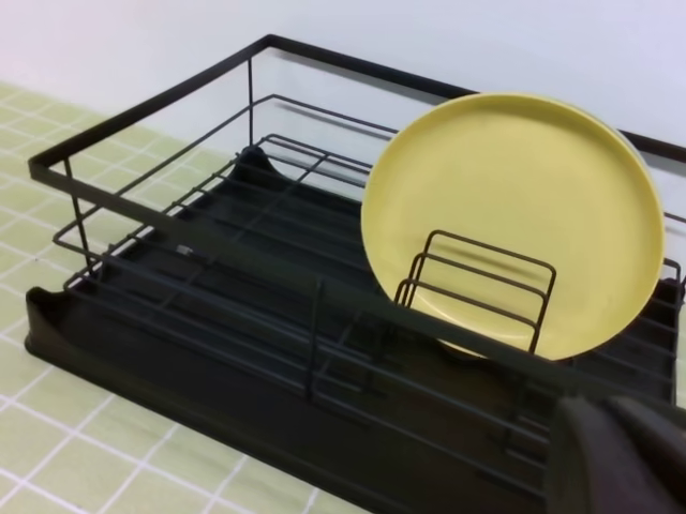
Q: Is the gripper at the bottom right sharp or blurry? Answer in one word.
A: Blurry
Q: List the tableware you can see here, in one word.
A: Plate
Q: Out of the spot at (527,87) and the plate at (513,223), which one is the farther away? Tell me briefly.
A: Farther: the spot at (527,87)
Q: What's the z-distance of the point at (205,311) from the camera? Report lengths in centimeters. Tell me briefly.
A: Close to 47.3 cm.
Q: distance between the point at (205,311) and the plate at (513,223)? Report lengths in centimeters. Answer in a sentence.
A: It comes to 22.4 cm.
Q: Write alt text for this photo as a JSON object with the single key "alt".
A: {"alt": "A round yellow plate standing upright in a black wire dish rack on a pale tiled surface"}
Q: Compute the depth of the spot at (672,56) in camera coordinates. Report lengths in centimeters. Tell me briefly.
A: Depth: 48.9 cm.
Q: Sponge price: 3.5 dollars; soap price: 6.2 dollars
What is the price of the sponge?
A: The sponge costs 3.5 dollars.
